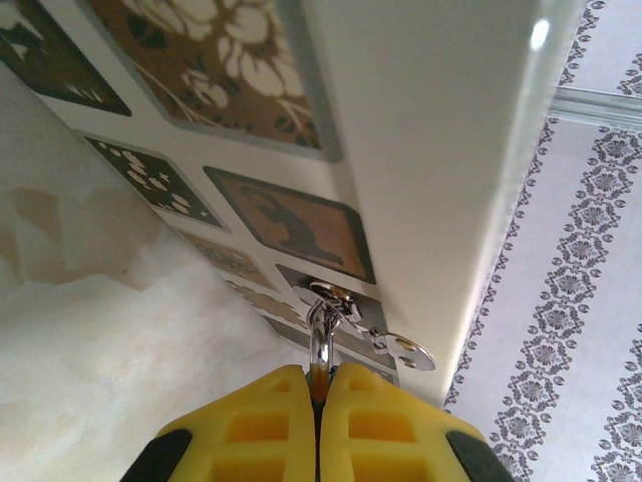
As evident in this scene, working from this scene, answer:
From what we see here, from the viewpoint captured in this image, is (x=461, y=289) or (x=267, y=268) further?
(x=267, y=268)

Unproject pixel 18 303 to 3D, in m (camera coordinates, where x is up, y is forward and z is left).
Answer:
(-0.013, 0.086, 0.065)

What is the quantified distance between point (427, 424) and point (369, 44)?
0.190 ft

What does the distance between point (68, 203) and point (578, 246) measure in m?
0.730

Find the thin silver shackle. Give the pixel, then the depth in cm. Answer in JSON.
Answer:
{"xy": [321, 341], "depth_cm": 8.9}

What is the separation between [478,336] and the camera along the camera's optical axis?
654 millimetres

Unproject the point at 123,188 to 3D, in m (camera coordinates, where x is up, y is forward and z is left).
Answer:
(0.014, 0.100, 0.048)

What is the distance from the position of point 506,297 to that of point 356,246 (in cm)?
66.7

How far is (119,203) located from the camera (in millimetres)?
100

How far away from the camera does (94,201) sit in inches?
3.70

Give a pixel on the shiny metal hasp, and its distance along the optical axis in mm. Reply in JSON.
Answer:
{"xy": [401, 350], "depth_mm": 110}

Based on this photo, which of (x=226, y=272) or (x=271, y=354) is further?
(x=271, y=354)

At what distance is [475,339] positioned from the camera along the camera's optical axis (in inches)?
25.76

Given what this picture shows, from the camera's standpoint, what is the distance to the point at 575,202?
0.650 m

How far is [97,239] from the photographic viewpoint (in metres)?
0.098

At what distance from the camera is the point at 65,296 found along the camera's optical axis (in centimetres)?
9.5

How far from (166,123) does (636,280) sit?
74.6cm

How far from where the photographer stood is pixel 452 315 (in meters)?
0.076

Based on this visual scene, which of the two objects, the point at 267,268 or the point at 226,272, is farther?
the point at 226,272
